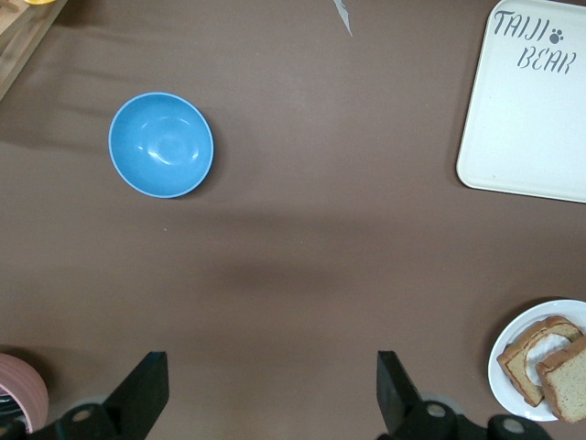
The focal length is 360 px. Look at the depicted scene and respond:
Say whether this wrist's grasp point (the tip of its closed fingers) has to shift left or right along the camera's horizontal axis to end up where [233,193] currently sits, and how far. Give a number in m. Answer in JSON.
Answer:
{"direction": "left", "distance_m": 0.084}

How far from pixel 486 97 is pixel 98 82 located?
55.5 cm

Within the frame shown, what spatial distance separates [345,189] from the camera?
1.759ft

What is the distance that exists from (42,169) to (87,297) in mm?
204

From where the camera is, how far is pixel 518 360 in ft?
1.887

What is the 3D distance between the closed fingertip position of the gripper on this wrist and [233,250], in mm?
394

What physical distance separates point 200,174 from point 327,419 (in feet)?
1.536

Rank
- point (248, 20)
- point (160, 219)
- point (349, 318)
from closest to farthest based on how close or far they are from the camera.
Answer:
1. point (248, 20)
2. point (160, 219)
3. point (349, 318)

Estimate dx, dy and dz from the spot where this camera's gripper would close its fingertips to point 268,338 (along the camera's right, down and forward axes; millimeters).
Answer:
(-35, 126, 416)

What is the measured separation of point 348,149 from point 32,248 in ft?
1.641

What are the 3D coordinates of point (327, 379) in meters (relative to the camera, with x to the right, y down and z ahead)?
(0.053, 0.264, 0.601)

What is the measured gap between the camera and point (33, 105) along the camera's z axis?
49.2 cm

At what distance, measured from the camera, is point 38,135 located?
0.500 m

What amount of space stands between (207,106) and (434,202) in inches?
14.46

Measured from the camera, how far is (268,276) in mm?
559

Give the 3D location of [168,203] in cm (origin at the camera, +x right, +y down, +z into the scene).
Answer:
(-19.0, -3.0, 52.9)

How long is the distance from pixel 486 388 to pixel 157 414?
660mm

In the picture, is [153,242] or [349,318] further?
[349,318]

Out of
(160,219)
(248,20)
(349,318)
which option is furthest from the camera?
(349,318)

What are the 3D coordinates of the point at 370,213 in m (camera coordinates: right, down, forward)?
(0.114, -0.017, 0.545)

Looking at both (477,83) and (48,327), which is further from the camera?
(48,327)

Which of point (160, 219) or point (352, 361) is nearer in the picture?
point (160, 219)

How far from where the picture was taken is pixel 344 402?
0.612 meters

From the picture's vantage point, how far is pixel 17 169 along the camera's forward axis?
50.8 centimetres

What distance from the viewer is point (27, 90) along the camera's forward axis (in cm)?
48.7

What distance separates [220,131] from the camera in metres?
0.511

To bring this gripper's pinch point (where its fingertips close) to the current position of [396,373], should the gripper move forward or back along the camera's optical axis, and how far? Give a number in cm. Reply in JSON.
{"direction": "back", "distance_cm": 3.8}
